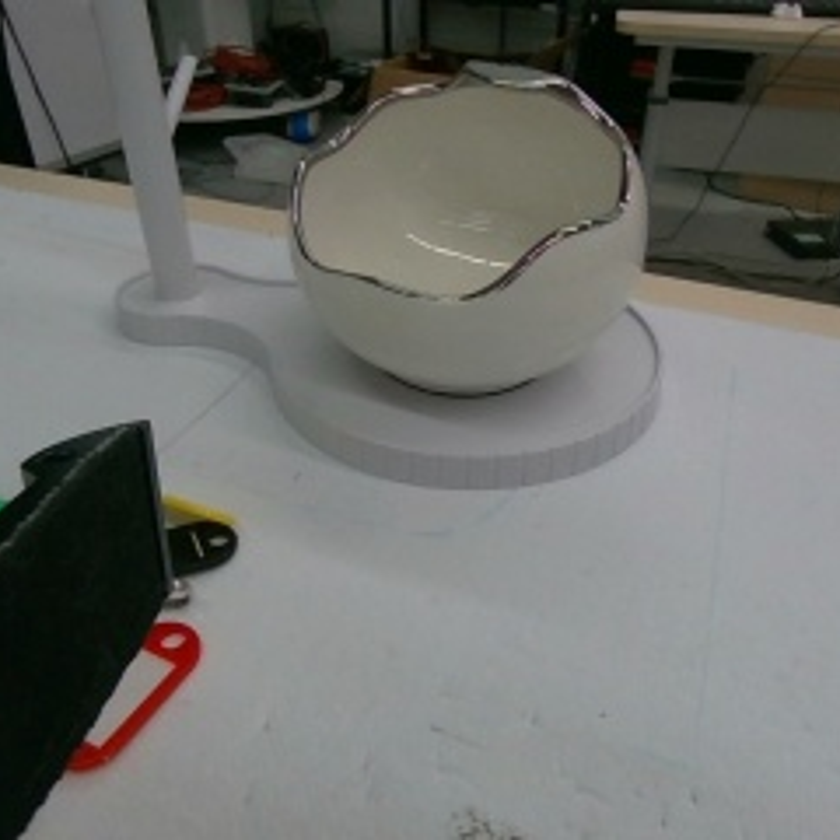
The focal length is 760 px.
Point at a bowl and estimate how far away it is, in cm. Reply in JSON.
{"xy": [463, 236], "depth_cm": 33.1}
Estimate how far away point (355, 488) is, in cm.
27.1
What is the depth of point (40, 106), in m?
2.020
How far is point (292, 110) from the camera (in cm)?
267.9
